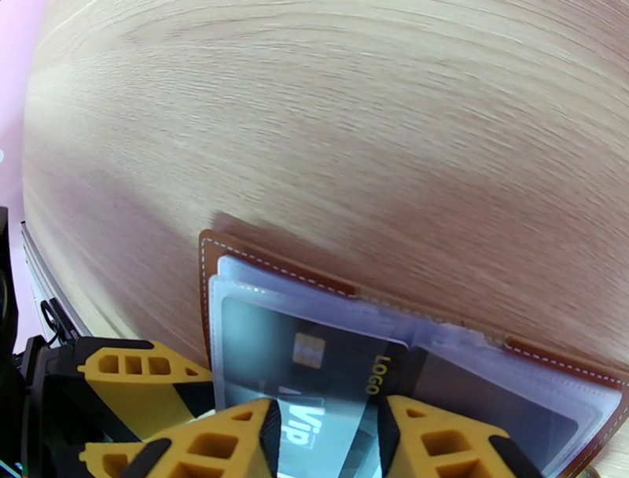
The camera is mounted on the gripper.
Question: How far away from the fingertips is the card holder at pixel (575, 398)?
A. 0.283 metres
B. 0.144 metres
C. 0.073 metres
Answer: C

